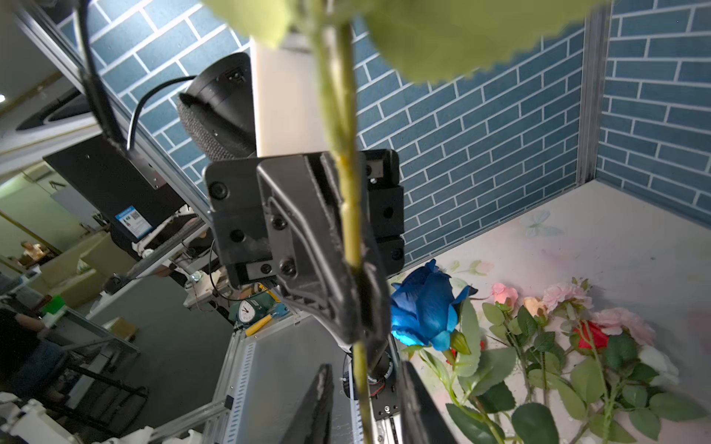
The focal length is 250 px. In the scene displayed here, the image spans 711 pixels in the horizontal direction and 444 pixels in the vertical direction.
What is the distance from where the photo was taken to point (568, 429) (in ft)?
1.338

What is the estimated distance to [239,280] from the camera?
118 mm

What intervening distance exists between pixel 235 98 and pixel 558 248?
77.1cm

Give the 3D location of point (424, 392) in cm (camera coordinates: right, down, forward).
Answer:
(1.9, 4.5, 7.5)

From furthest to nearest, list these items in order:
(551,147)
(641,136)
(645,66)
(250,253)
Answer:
(551,147)
(641,136)
(645,66)
(250,253)

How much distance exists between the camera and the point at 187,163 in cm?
59.7

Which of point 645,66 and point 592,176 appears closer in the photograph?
point 645,66

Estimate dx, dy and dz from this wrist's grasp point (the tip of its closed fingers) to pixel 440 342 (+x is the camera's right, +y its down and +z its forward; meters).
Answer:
(0.051, 0.015, 0.065)

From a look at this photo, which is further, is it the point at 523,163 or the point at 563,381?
the point at 523,163

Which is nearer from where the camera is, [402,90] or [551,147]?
[402,90]

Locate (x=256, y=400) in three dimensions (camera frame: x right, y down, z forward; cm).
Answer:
(-29.6, 44.0, 69.9)

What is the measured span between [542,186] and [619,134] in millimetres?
204

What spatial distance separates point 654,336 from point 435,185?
0.518 m

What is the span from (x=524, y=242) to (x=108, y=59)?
3.348 feet

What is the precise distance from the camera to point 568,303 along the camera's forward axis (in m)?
0.487

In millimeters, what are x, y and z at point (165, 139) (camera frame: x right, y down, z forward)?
(-443, -197, 564)

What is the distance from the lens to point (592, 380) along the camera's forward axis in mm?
413

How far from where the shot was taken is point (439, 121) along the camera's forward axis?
2.106 feet

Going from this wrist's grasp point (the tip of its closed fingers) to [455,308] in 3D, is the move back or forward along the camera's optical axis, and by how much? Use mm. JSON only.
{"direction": "forward", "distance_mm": 76}

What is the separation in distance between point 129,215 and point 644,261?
119.6cm

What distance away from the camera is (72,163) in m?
0.544

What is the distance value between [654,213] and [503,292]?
0.424 m

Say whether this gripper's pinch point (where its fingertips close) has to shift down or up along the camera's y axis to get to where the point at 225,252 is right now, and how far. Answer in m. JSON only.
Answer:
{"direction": "up", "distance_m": 0.042}

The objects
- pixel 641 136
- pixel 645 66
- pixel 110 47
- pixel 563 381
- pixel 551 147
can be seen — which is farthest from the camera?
pixel 551 147

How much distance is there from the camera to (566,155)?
2.470 feet

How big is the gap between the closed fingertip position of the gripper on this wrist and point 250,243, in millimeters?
69

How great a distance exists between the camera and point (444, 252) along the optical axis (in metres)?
0.795
